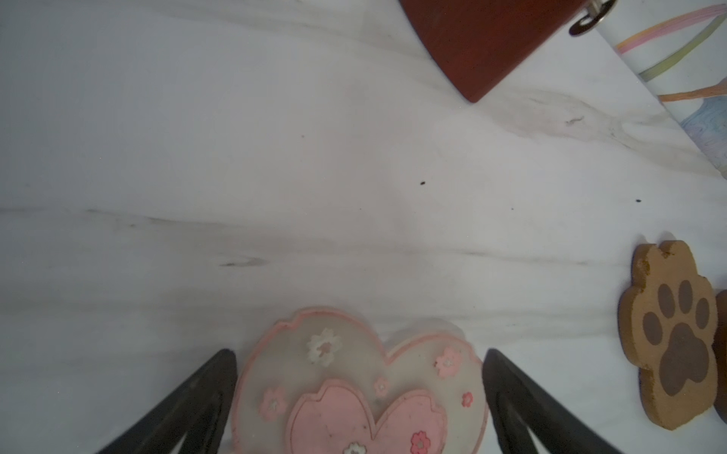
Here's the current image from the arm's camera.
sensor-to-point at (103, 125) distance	0.092m.
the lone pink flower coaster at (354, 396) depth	0.112m.
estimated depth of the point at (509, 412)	0.082m.
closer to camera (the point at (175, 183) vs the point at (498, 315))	The point at (175, 183).
